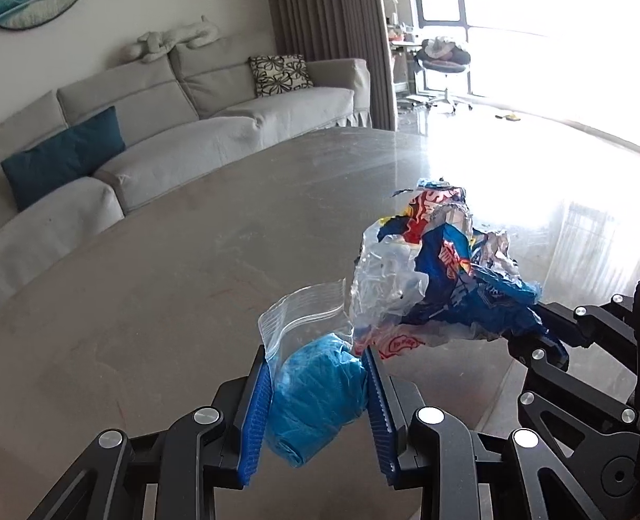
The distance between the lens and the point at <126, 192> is 105 centimeters.
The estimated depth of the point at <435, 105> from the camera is 300 centimeters.
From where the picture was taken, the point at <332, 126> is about 175 centimeters away.
